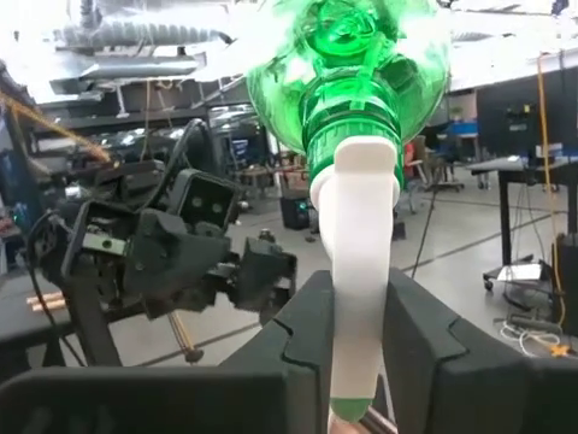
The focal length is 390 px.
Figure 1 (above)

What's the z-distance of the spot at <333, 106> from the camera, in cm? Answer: Around 12 cm
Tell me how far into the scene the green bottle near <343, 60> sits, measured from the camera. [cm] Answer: Around 14 cm
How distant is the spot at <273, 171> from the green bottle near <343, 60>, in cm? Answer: Around 628 cm
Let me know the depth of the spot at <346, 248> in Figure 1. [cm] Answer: Around 9 cm
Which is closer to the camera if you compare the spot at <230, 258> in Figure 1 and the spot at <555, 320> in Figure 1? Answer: The spot at <230, 258> in Figure 1
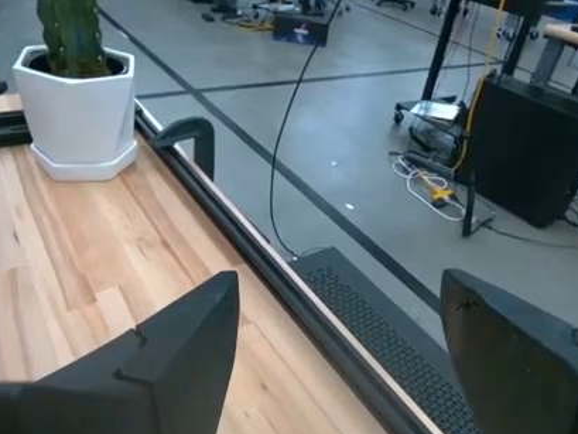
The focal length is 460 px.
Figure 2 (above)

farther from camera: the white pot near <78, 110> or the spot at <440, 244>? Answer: The spot at <440, 244>
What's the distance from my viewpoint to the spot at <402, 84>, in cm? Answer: Around 373 cm
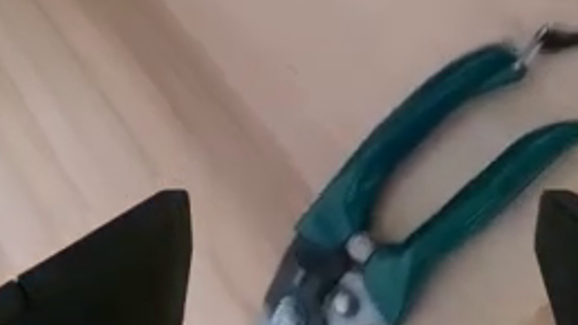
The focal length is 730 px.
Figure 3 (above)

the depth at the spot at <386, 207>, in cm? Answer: Around 25 cm
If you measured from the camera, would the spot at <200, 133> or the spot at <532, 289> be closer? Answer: The spot at <532, 289>
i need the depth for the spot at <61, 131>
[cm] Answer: Around 33 cm
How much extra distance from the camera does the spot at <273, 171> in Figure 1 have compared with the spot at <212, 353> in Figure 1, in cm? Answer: Around 356 cm
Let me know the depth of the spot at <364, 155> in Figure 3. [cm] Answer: Around 24 cm
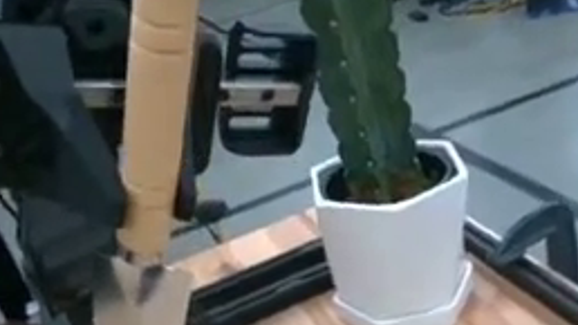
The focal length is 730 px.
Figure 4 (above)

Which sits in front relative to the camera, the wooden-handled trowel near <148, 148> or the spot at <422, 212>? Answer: The wooden-handled trowel near <148, 148>
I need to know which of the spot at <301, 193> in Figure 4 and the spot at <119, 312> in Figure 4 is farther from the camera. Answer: The spot at <301, 193> in Figure 4
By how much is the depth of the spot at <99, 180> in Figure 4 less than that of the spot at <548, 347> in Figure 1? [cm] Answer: 186 cm
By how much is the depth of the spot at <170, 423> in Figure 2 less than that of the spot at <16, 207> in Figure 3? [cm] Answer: 28 cm
